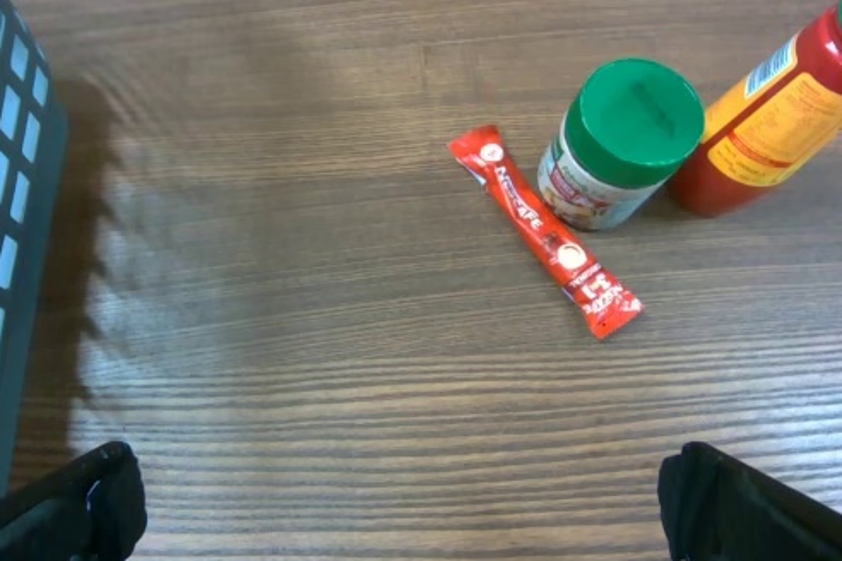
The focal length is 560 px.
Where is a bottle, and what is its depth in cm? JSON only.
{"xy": [779, 117], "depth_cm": 27.8}
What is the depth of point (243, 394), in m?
0.314
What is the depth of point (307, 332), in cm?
32.6
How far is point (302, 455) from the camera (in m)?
0.305
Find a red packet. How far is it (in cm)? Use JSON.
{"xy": [608, 305], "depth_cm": 32.4}
